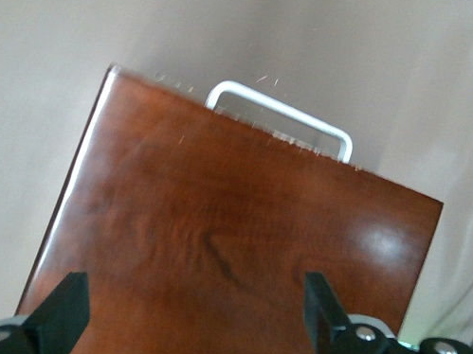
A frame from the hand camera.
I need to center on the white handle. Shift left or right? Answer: Right
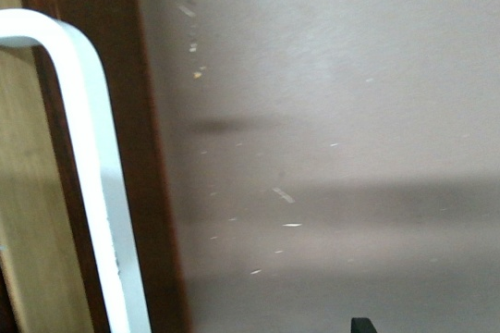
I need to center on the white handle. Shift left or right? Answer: Left
